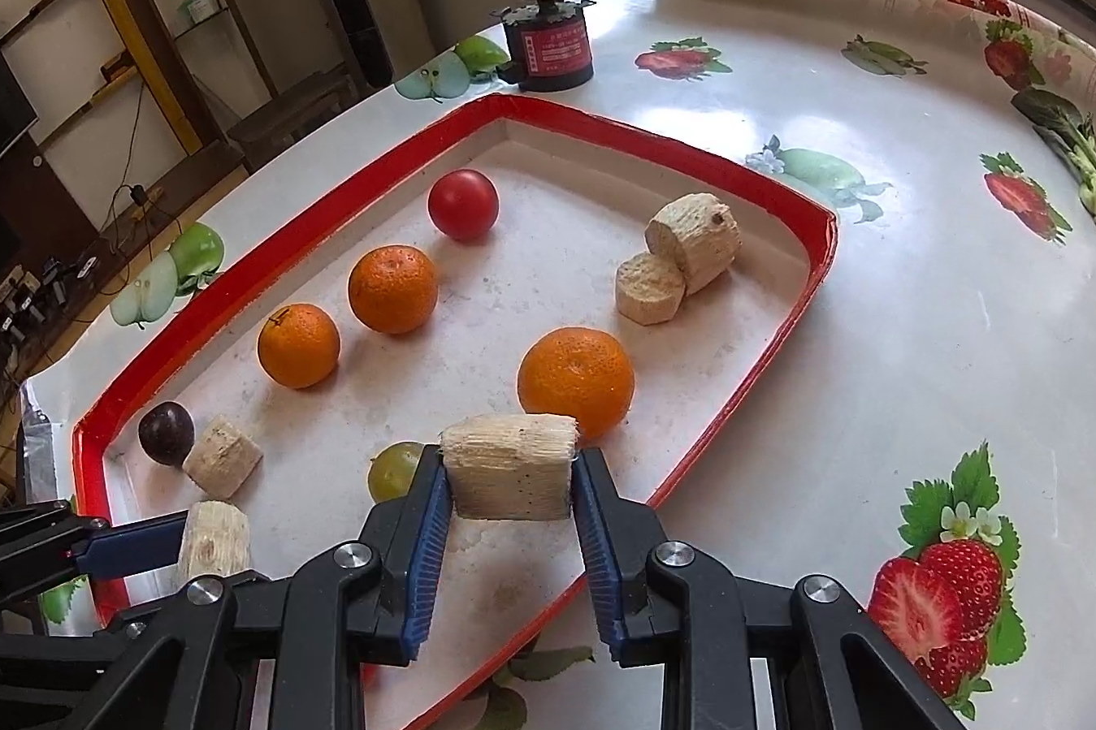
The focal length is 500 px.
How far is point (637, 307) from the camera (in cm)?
17.1
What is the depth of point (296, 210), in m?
0.284
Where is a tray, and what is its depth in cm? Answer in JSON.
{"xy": [578, 181], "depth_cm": 24.0}
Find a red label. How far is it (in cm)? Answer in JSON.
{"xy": [560, 49], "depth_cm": 29.4}
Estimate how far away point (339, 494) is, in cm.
16.2
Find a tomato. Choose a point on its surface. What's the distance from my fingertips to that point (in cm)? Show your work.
Where the fingertips would meet: pixel (512, 469), depth ≈ 12.9 cm
Tomato: pixel (461, 199), depth ≈ 21.2 cm
Forward = object depth - fingertip depth = 21.2 - 12.9 = 8.3 cm
Right of the fingertips ≈ -2.1 cm
Down from the fingertips ≈ -9.4 cm
Distance = sqrt(forward^2 + right^2 + down^2) = sqrt(8.3^2 + (-2.1)^2 + (-9.4)^2) = 12.7 cm
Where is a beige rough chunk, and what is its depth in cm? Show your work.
Location: (506, 463)
Edge pixels: (445, 467), (570, 467)
Apparent size = 570 - 445 = 125 px
Actual size ≈ 2.9 cm
Distance from the camera = focal length * actual size / apparent size = 500 * 2.9 / 125 = 11.6 cm
